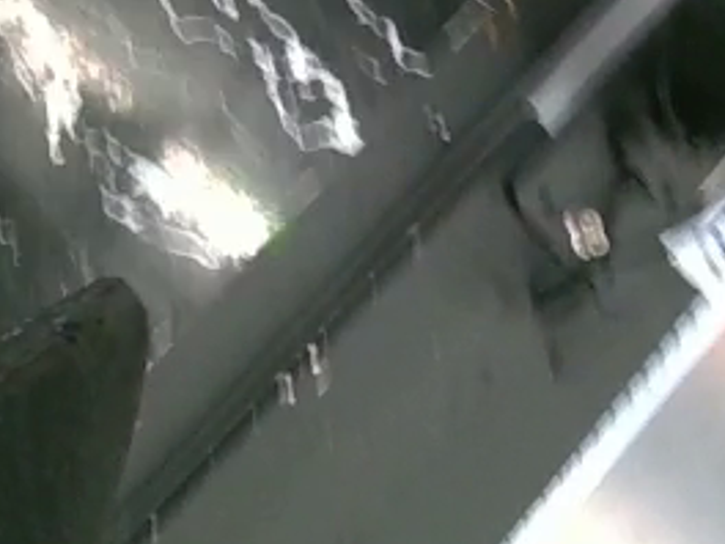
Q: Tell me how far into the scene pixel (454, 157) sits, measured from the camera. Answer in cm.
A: around 40.7 centimetres
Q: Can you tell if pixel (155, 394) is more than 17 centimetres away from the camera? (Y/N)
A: Y
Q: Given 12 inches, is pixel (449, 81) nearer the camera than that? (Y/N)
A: N
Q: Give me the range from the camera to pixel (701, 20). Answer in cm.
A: around 38.8 centimetres
